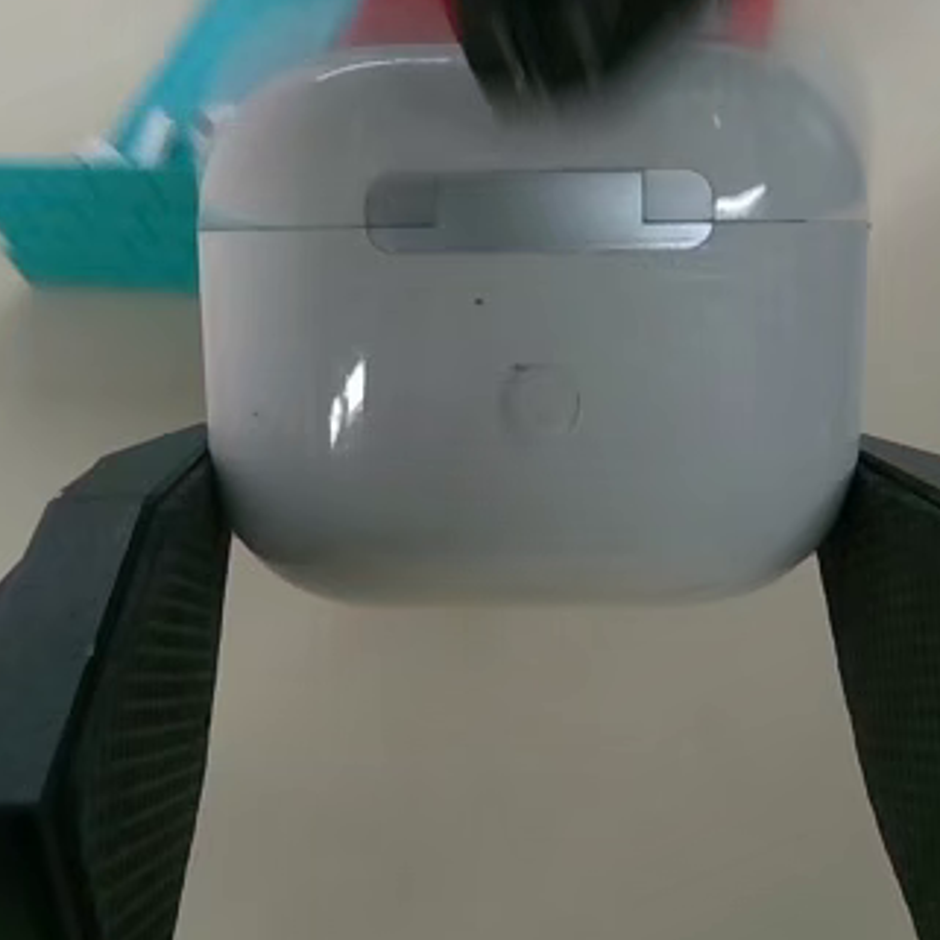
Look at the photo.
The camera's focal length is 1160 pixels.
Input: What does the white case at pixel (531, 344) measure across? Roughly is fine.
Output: roughly 4 centimetres
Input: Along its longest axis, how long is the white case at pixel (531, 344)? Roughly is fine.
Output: roughly 5 centimetres
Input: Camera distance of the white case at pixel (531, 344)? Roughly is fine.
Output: roughly 9 centimetres
